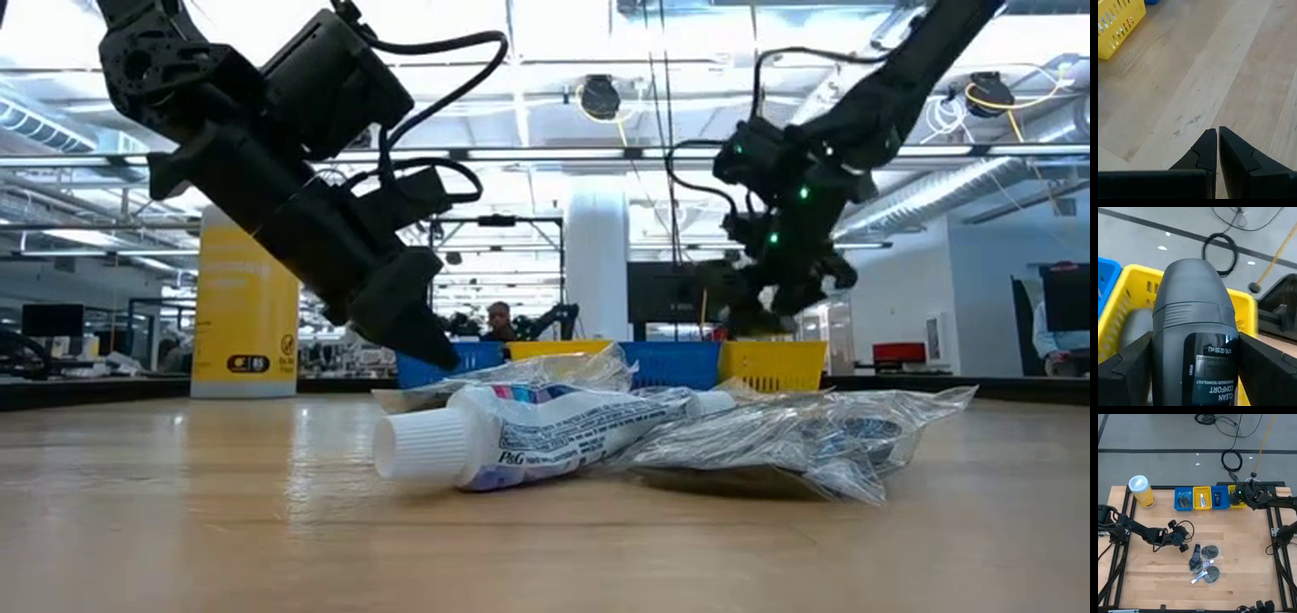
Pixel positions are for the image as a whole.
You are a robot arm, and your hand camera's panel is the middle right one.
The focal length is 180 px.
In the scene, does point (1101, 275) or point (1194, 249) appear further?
point (1194, 249)

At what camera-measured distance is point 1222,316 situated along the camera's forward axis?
0.090 m

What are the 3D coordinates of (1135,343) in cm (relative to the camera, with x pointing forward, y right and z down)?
(8.5, -3.0, 1.8)

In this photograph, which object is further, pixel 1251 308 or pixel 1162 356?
pixel 1251 308

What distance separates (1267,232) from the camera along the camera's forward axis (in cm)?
188.7

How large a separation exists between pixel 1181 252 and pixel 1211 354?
1505 millimetres

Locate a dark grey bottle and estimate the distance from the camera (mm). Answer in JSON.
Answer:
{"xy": [1190, 317], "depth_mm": 84}

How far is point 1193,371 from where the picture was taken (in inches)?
3.04

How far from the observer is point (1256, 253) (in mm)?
1677

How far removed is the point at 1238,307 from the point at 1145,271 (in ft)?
0.285

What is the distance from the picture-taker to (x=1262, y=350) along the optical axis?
0.083 metres

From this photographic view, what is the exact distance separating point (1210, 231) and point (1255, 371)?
1.783 meters

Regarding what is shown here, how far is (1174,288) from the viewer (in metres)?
0.096

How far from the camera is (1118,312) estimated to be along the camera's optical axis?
5.48 inches

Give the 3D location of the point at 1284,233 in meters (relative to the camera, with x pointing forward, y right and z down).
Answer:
(1.932, 0.857, -0.727)

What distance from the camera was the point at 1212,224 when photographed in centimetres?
177.8

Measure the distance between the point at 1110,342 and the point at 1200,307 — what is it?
0.084 metres
